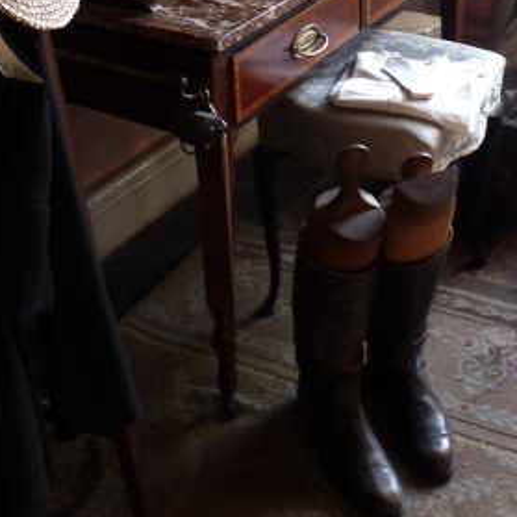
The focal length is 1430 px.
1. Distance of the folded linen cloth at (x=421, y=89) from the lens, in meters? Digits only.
2.29
